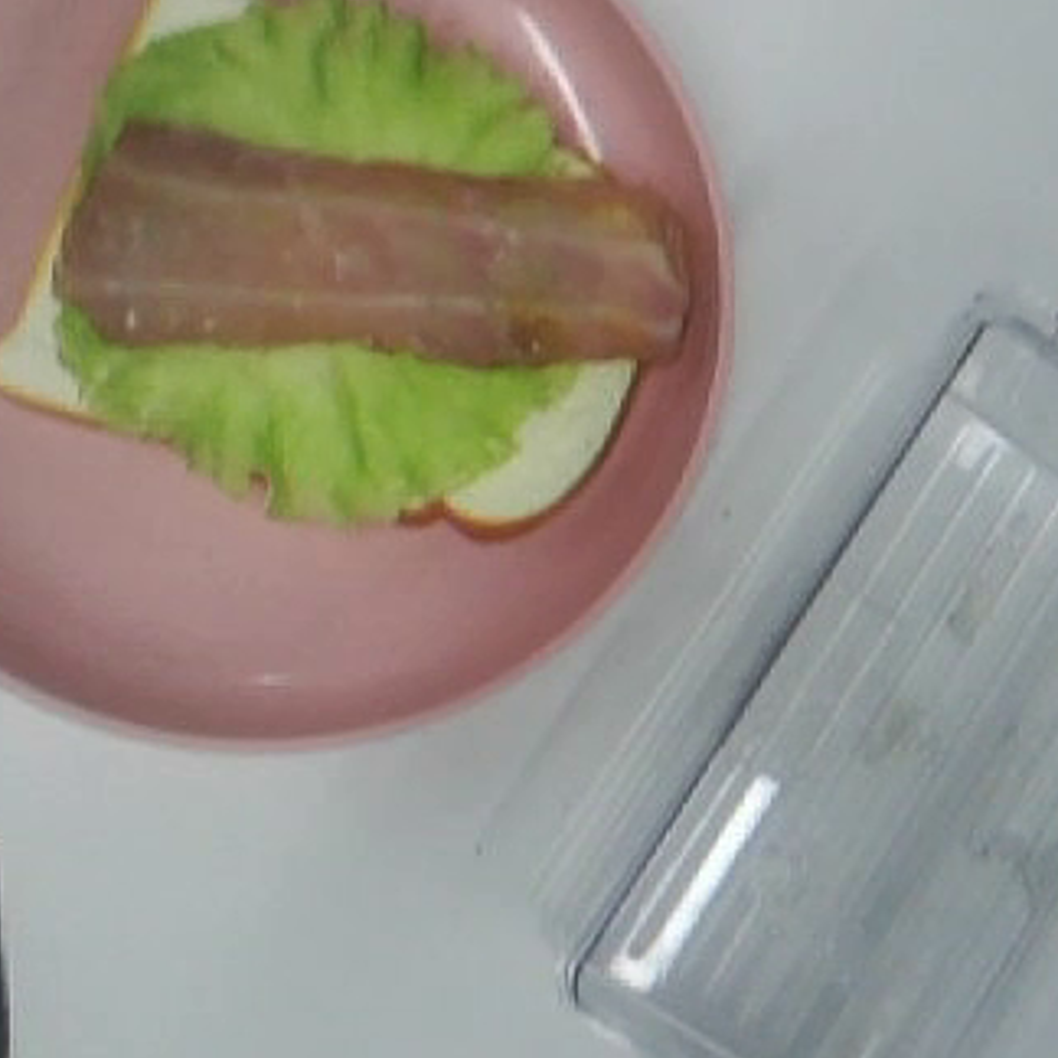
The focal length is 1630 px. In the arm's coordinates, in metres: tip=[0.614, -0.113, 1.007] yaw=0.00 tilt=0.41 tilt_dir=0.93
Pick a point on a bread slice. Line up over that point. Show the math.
Bread slice: pixel (569, 432)
Going straight down, the gripper lands at: (315, 622)
Offset right in the picture ≈ 0.056 m
Offset up in the picture ≈ 0.044 m
Picture right, in the arm's axes = (cos(yaw), sin(yaw)) = (cos(0.00), sin(0.00)) = (1.000, 0.000)
Picture up, in the arm's axes = (-sin(yaw), cos(yaw)) = (0.000, 1.000)
Move = offset right · picture right + offset up · picture up = 0.056 · (1.000, 0.000) + 0.044 · (0.000, 1.000) = (0.056, 0.044) m
Target = tip + move = (0.614, -0.113) + (0.056, 0.044) = (0.670, -0.069) m
Distance to move = √(0.056² + 0.044²) = 0.071 m
Lined up before the move (within 0.02 m)? 0.071 ≥ 0.02, so no
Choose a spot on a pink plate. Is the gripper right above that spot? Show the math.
Pink plate: pixel (125, 592)
Going straight down, the gripper lands at: (315, 622)
Offset right in the picture ≈ -0.041 m
Offset up in the picture ≈ 0.007 m
Picture right, in the arm's axes = (cos(yaw), sin(yaw)) = (cos(0.00), sin(0.00)) = (1.000, 0.000)
Picture up, in the arm's axes = (-sin(yaw), cos(yaw)) = (0.000, 1.000)
Move = offset right · picture right + offset up · picture up = -0.041 · (1.000, 0.000) + 0.007 · (0.000, 1.000) = (-0.041, 0.007) m
Target = tip + move = (0.614, -0.113) + (-0.041, 0.007) = (0.573, -0.106) m
Distance to move = √((-0.041)² + 0.007²) = 0.042 m
Lined up (within 0.02 m)? 0.042 ≥ 0.02, so no
